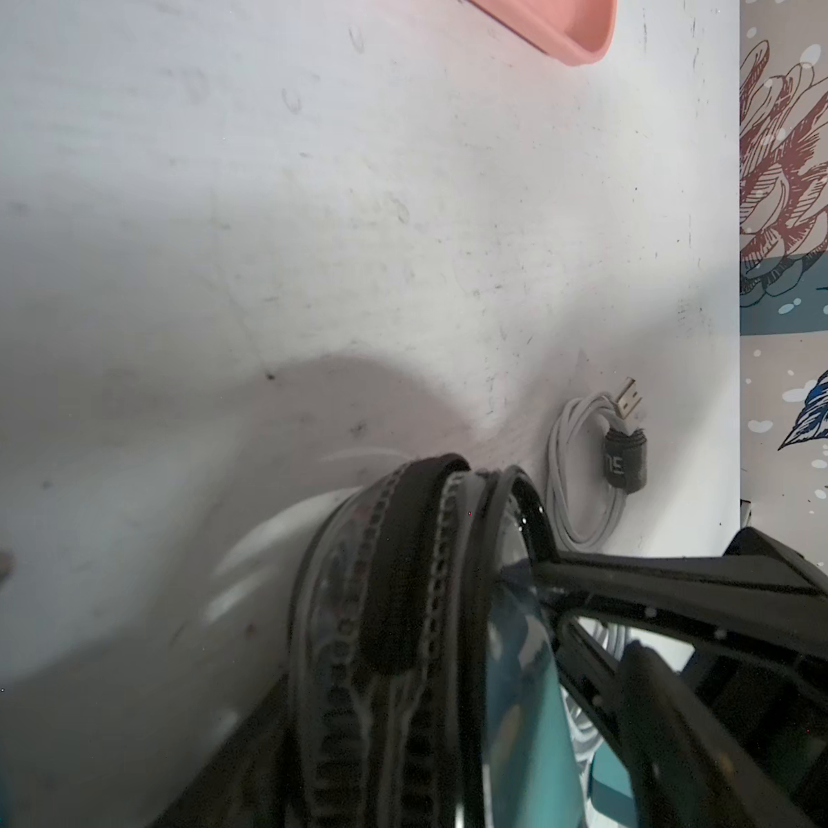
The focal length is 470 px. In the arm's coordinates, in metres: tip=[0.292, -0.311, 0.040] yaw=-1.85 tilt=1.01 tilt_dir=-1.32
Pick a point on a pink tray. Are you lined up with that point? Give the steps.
Pink tray: pixel (585, 27)
Going straight down, the gripper lands at: (381, 628)
Offset right in the picture ≈ 0.091 m
Offset up in the picture ≈ 0.179 m
Picture right, in the arm's axes = (cos(yaw), sin(yaw)) = (cos(-1.85), sin(-1.85)) = (-0.276, -0.961)
Picture up, in the arm's axes = (-sin(yaw), cos(yaw)) = (0.961, -0.276)
Move = offset right · picture right + offset up · picture up = 0.091 · (-0.276, -0.961) + 0.179 · (0.961, -0.276) = (0.147, -0.137) m
Goal = tip + move = (0.292, -0.311) + (0.147, -0.137) = (0.439, -0.448) m
Length of the move = √(0.147² + (-0.137)²) = 0.201 m
Lined up (within 0.02 m)? 0.201 ≥ 0.02, so no
